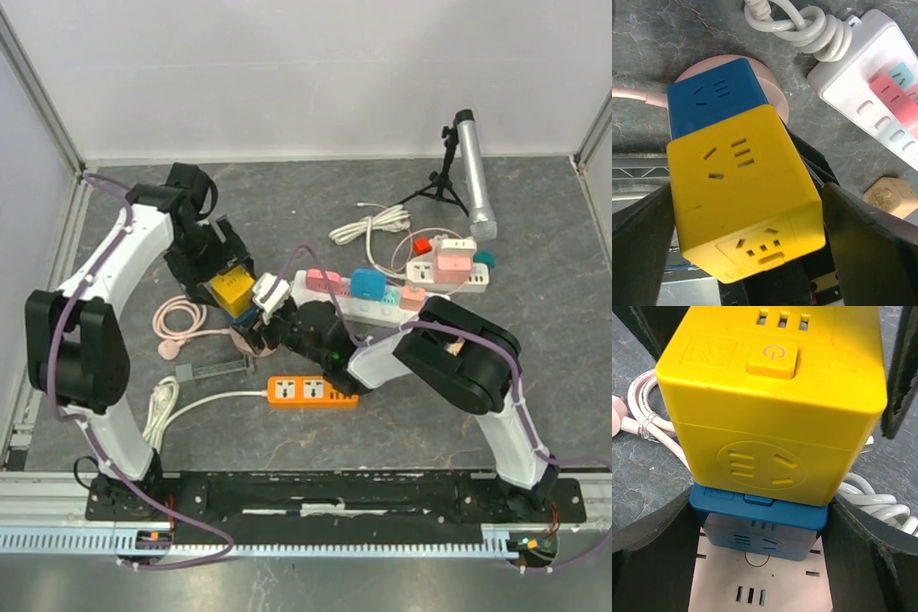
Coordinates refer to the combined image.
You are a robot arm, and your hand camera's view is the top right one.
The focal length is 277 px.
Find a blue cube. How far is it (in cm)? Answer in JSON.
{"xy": [714, 96], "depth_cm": 16.4}
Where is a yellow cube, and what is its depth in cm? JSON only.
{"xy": [742, 185], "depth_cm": 11.7}
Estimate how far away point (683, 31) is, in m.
0.193
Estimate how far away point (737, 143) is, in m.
0.129
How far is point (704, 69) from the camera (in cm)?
20.2
